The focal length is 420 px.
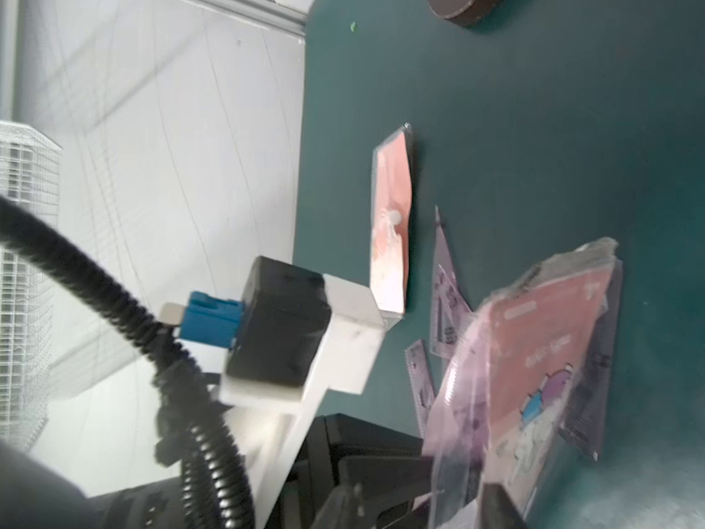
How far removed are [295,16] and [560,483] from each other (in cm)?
75.7

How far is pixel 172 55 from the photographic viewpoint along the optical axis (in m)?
0.688

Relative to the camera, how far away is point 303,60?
76.3 cm

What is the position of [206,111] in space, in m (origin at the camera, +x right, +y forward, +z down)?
(-0.225, 0.707, -0.227)

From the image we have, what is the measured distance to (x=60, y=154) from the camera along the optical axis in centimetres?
64.2

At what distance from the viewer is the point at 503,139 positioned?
0.941ft

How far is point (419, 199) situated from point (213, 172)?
0.445m

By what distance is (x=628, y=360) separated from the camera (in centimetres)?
19.2

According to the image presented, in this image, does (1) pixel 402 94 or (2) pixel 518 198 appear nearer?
(2) pixel 518 198

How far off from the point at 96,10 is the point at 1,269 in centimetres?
36.0

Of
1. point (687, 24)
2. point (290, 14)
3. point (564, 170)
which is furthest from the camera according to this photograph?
point (290, 14)

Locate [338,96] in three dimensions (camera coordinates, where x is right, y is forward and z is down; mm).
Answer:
(-14, 581, -211)

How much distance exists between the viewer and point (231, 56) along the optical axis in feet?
2.352

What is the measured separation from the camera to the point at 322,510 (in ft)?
0.270

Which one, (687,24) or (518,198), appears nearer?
(687,24)

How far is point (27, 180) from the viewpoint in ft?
2.045

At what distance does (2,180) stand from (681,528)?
2.532 feet

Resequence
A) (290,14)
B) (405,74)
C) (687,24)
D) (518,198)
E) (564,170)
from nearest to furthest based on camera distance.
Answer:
(687,24) < (564,170) < (518,198) < (405,74) < (290,14)

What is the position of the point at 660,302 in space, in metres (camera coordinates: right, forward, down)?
(0.146, 0.181, 0.017)

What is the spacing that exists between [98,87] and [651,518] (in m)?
0.772

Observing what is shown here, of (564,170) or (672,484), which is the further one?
(564,170)

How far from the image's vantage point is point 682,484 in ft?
0.543

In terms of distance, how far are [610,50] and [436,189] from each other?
6.33 inches
